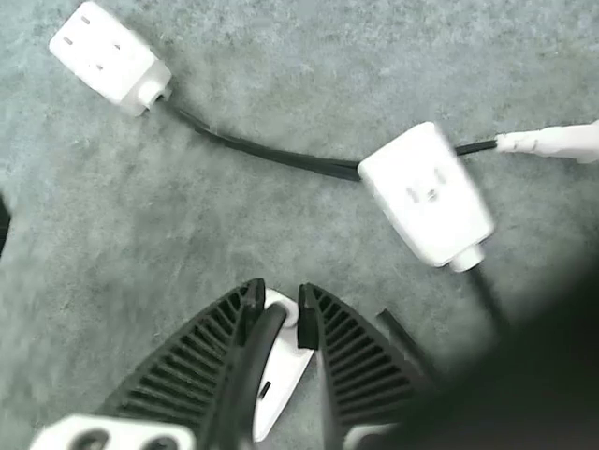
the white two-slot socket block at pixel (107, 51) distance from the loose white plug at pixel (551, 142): 0.19 meters
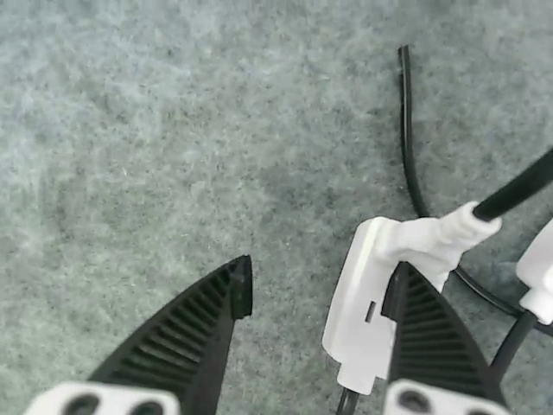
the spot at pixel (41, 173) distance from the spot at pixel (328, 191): 0.11 meters
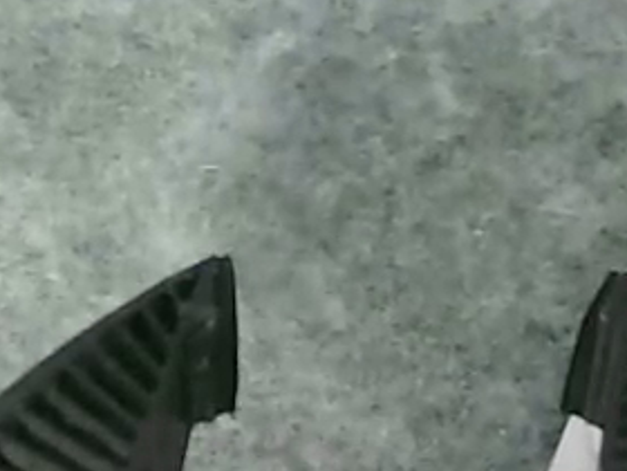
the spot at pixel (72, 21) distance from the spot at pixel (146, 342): 0.05 meters
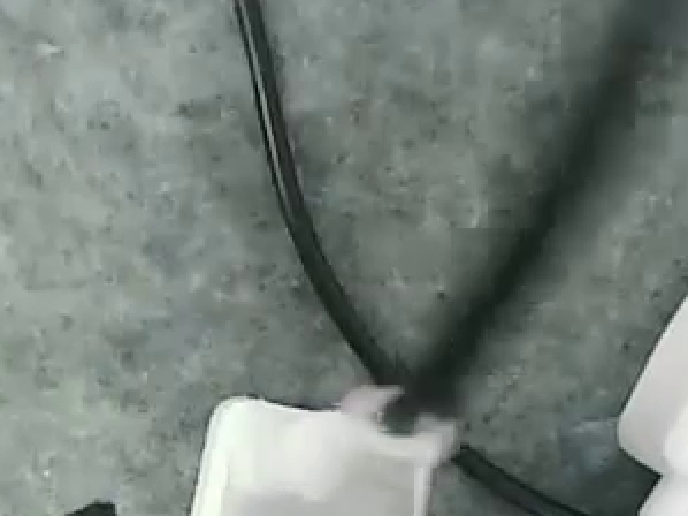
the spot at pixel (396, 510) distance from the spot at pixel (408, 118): 0.06 meters
